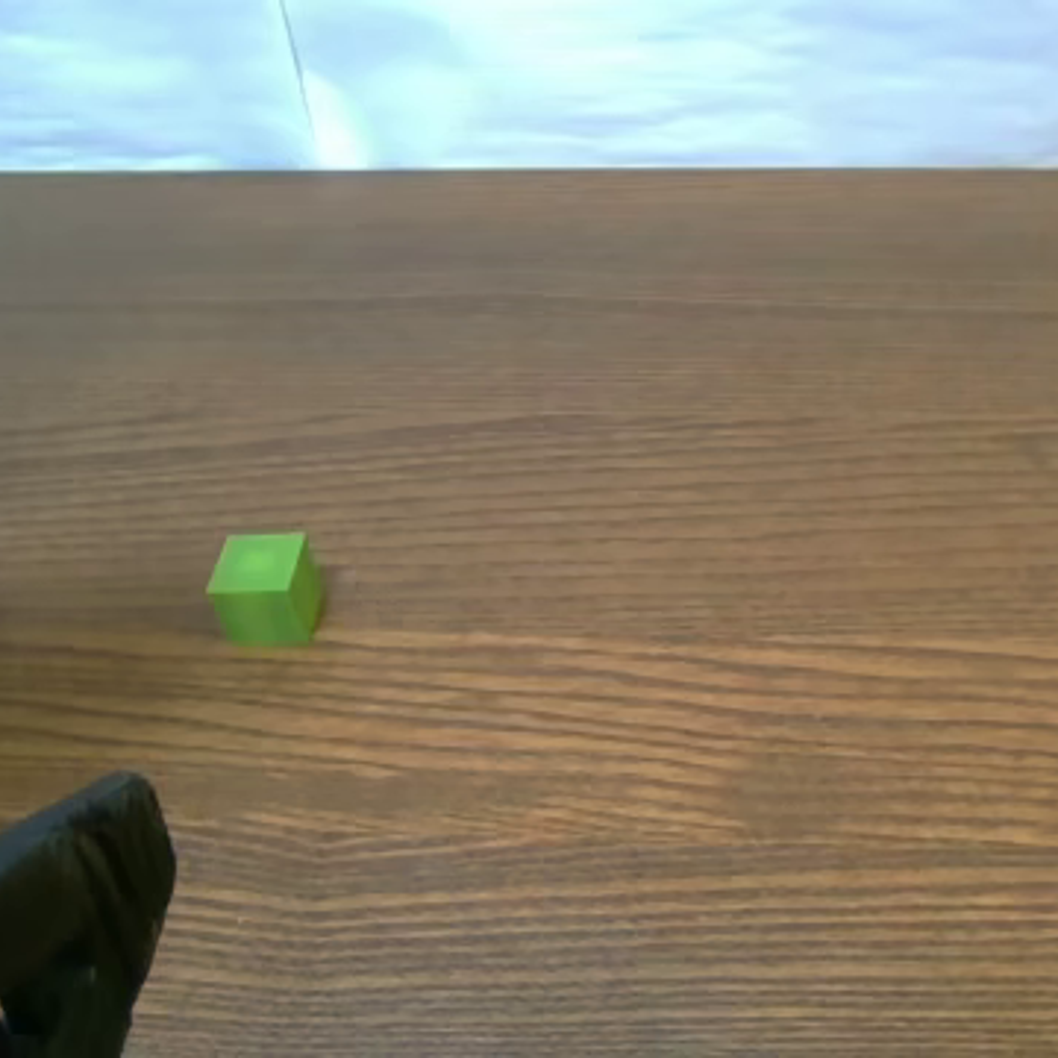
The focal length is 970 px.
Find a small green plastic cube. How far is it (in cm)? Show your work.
Location: (268, 586)
Opposite edges: (210, 593), (321, 587)
Size in the image = √((321 − 210)² + (593 − 587)²) = 111 px
Real size ≈ 3.5 cm
Depth = focal length × real size / size in the image = 970 × 3.5 / 111 = 30.6 cm
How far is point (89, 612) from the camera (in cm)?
33.1
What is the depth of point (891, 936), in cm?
24.3
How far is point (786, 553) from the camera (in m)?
0.347
